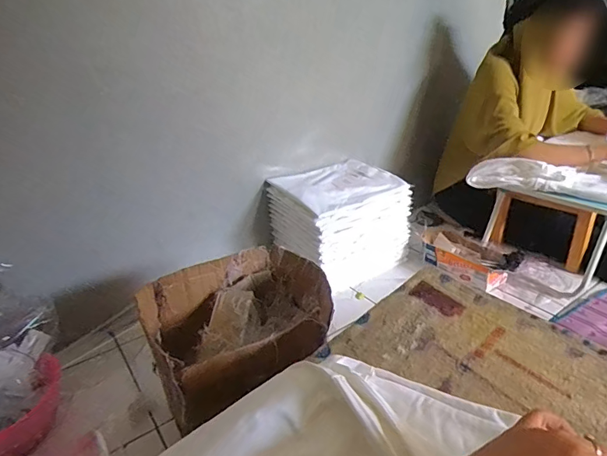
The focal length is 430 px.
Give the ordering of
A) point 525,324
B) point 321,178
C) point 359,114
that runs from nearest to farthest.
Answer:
point 525,324 < point 321,178 < point 359,114

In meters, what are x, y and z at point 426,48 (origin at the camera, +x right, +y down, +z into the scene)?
(0.415, -0.605, 1.446)

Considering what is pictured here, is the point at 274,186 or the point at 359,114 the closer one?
the point at 274,186

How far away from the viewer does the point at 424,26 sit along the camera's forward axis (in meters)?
1.412

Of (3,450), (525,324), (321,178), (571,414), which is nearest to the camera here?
(571,414)

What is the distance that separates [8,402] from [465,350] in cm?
85.7

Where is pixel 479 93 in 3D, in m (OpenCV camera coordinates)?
(0.545, -0.419, 1.333)

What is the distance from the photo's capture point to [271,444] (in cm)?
42.5

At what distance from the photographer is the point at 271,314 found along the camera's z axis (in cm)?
86.5

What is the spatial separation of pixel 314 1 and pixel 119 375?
3.490ft

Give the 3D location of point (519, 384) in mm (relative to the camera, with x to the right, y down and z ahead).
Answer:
(227, 164, 451)

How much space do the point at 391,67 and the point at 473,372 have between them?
118.4cm

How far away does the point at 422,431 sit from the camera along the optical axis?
1.395 ft

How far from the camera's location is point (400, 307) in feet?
1.878

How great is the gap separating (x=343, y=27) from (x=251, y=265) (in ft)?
2.658

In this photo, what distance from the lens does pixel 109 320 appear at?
1081 millimetres

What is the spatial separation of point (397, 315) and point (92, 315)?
2.650ft

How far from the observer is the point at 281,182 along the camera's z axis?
1.253 metres

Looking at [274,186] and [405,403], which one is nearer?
[405,403]

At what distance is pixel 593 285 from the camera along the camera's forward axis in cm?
116.8

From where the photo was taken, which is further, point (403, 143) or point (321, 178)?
point (403, 143)

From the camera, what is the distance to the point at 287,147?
1373 millimetres

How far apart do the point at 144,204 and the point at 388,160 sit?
903 millimetres
